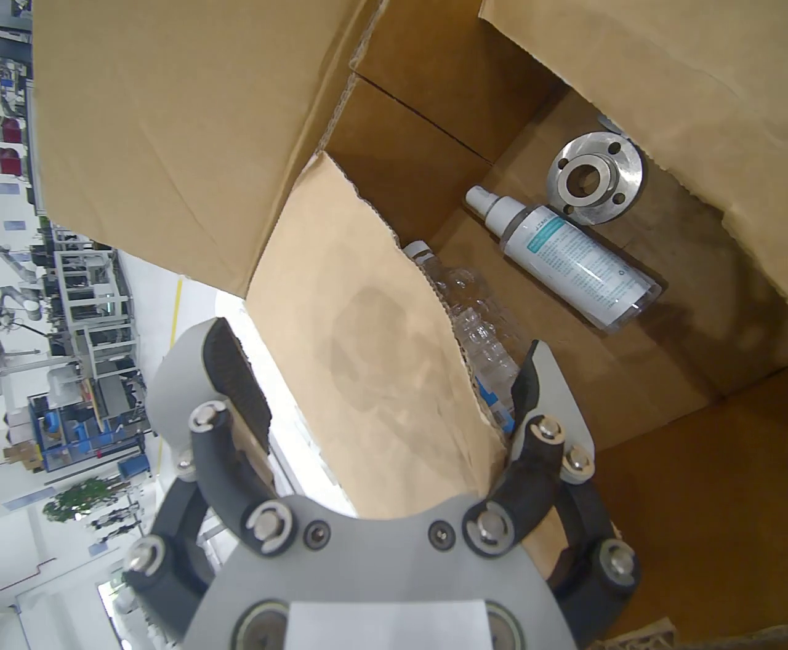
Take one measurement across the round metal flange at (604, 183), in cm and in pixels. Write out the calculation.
Real span ≈ 5.9 cm
Endpoints: (559, 151), (633, 204)
Apparent span = √((633 - 559)² + (204 - 151)²) = 91 px
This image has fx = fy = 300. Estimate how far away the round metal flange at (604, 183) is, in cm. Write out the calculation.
Distance = focal length × real span / apparent span = 300 × 5.9 / 91 = 19.5 cm
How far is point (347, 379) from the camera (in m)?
0.144
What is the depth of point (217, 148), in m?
0.140
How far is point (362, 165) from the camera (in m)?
0.164
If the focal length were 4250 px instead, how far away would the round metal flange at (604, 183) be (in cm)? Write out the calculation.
Distance = focal length × real span / apparent span = 4250 × 5.9 / 91 = 275.5 cm
